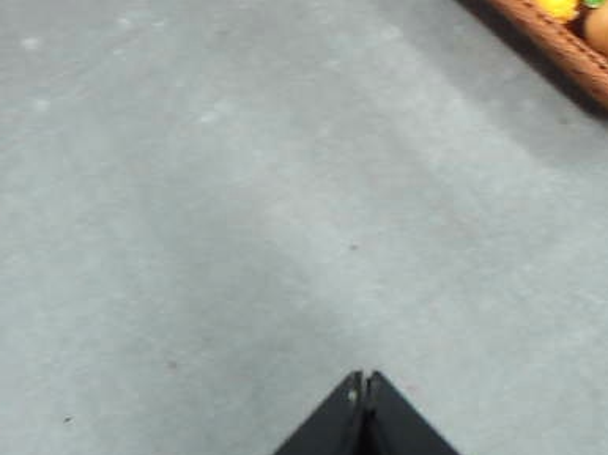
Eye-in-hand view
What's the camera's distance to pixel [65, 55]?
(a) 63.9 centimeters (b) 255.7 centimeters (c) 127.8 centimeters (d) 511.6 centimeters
(a)
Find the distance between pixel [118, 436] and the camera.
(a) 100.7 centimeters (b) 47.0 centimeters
(b)
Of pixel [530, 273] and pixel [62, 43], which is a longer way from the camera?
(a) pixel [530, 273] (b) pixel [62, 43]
(b)
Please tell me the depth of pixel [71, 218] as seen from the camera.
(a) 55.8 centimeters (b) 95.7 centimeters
(a)
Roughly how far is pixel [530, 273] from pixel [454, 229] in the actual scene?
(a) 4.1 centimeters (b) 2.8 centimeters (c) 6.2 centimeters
(c)
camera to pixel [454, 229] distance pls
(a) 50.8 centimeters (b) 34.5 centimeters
(a)
